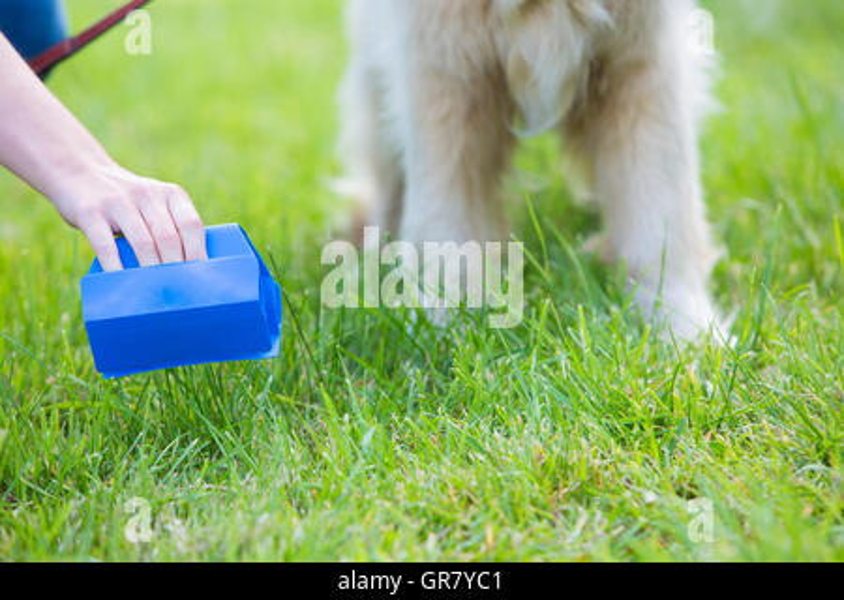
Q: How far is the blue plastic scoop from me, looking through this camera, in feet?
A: Approx. 3.5 feet
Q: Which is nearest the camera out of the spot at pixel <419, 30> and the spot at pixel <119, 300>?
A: The spot at pixel <119, 300>
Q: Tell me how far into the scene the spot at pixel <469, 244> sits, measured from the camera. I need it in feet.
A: Approx. 4.7 feet
